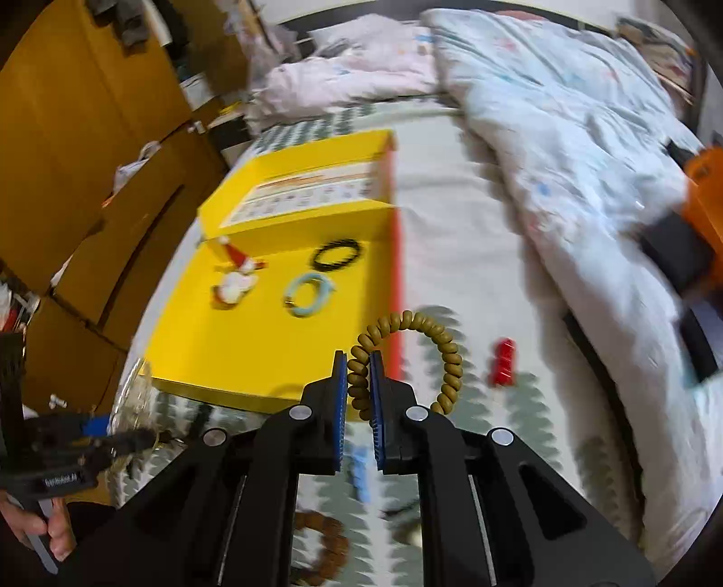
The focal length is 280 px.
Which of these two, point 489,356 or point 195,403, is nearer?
point 489,356

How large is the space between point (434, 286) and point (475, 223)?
0.419ft

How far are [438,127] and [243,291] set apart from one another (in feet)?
1.902

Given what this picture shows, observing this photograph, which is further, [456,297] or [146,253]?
[146,253]

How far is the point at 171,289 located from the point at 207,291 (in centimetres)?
10.9

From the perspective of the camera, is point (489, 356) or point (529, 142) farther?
point (529, 142)

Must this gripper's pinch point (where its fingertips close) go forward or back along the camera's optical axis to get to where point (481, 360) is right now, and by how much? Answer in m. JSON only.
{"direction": "forward", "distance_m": 0.128}

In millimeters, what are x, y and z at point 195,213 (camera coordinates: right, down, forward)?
(-837, -398, 1246)

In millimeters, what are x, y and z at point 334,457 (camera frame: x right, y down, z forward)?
(-6, 44, 64)

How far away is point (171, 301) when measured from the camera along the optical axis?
0.350 m

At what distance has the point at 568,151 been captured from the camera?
30.0 cm

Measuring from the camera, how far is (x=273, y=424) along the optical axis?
0.234 feet

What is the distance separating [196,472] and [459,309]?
0.960 ft

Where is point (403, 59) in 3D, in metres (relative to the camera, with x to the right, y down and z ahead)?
(0.161, -0.801, 0.716)

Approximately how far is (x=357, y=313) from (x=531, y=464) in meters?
0.272

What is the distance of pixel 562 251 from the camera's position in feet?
0.831

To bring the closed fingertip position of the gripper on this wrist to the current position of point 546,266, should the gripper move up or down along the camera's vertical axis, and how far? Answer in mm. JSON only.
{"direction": "up", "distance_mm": 65}

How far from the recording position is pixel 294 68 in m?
0.719

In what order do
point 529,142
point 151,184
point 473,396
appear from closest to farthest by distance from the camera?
point 473,396 → point 529,142 → point 151,184

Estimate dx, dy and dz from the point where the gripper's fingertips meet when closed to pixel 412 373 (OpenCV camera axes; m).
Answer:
(0.054, 0.045, 0.135)

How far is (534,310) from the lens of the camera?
0.910 feet

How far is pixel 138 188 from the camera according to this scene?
82.2 cm

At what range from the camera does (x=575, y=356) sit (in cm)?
23.7

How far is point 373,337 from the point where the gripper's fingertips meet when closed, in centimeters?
1.6

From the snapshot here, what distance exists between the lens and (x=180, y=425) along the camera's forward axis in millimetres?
289

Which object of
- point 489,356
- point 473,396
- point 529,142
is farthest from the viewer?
point 529,142

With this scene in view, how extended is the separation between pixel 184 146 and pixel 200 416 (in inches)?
61.40
